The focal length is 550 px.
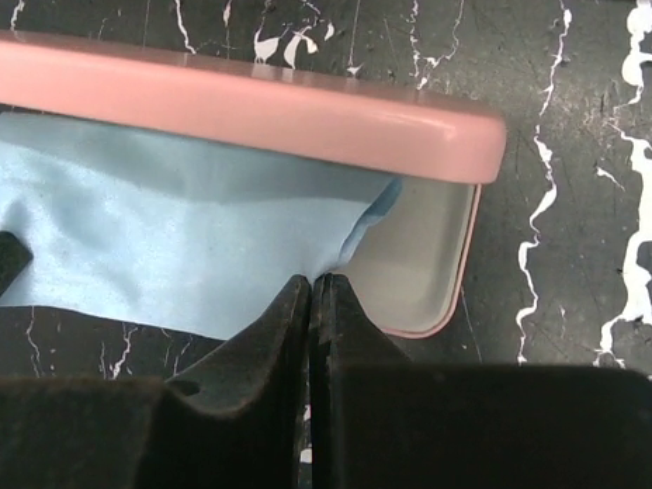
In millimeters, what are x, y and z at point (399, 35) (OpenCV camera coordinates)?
(26, -73, 189)

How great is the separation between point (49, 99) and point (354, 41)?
10.5 centimetres

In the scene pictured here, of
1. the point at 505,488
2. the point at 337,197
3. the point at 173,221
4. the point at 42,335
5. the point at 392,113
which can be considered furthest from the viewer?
the point at 42,335

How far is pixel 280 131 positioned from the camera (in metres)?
0.119

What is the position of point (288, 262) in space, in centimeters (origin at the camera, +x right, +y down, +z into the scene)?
(-1.0, 0.5, 15.3)

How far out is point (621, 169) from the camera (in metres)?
0.181

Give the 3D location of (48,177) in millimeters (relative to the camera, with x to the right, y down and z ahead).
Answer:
(-83, -20, 167)

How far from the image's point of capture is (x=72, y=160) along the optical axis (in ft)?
0.548

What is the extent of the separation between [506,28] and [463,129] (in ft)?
0.299

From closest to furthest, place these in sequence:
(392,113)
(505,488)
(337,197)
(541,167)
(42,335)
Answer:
1. (505,488)
2. (392,113)
3. (337,197)
4. (541,167)
5. (42,335)

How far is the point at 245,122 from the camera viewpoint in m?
0.120

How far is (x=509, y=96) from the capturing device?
18.5 centimetres

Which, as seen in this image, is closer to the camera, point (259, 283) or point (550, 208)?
point (259, 283)

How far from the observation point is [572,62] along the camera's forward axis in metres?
0.179

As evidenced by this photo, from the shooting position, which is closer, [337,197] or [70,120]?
[337,197]

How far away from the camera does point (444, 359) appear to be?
0.678 ft

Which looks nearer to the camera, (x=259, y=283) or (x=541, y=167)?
(x=259, y=283)

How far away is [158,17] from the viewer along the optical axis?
0.207 m

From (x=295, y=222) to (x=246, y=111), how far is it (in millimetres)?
38

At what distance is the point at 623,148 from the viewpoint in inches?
7.10

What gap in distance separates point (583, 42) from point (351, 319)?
0.135 meters

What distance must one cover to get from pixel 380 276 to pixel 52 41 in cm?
12.8

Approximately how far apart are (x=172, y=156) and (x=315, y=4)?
0.080m
